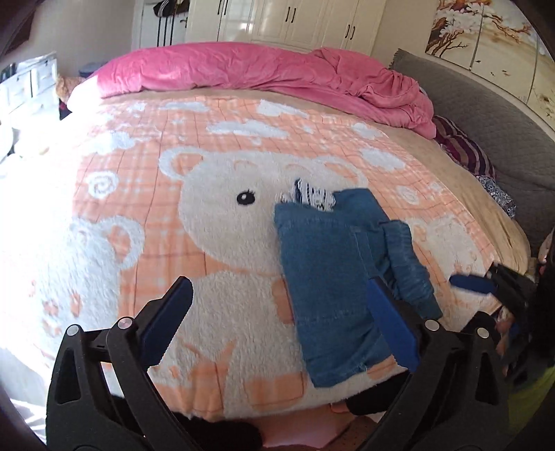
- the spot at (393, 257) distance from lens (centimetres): 19
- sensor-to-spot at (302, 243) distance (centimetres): 20
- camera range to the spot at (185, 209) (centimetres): 26
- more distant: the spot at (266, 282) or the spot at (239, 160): spot at (239, 160)
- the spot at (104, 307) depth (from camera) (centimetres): 15
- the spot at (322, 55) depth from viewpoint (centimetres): 84
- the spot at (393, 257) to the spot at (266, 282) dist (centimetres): 13
